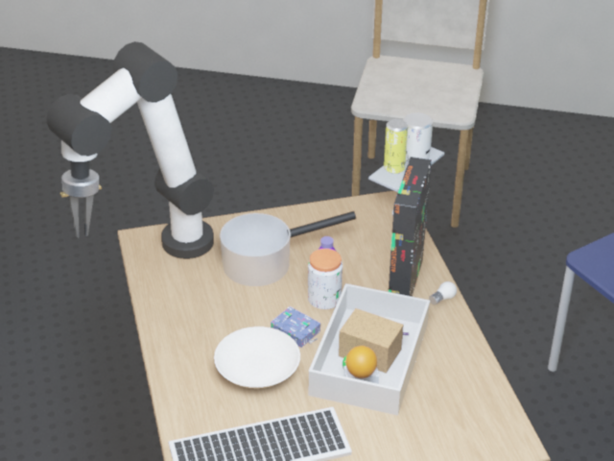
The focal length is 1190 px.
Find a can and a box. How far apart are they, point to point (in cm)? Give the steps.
Can: pixel (395, 146), depth ≈ 291.3 cm
Box: pixel (409, 227), depth ≈ 265.5 cm
Difference in the image plane ≈ 19.9 cm
Depth difference = 291.3 - 265.5 = 25.8 cm
Distance = √(difference in the image plane² + depth difference²) = √(19.9² + 25.8²) = 32.6 cm
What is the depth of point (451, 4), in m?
4.322
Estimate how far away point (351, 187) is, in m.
4.631
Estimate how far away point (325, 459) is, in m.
2.436
